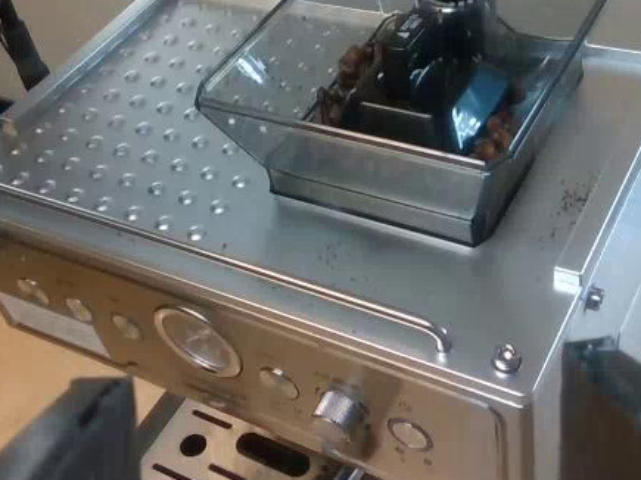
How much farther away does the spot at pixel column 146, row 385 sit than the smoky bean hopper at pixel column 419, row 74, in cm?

37.3 cm.

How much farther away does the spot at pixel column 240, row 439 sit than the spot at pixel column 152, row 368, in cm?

18.8 cm.

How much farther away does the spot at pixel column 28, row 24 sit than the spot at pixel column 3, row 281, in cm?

150.1 cm.

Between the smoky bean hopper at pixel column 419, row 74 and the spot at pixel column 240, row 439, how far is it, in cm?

34.7 cm.

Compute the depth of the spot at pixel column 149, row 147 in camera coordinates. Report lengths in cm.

43.9 cm.

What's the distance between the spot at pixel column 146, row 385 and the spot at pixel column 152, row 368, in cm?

31.5 cm.

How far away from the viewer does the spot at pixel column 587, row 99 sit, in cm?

41.3 cm.

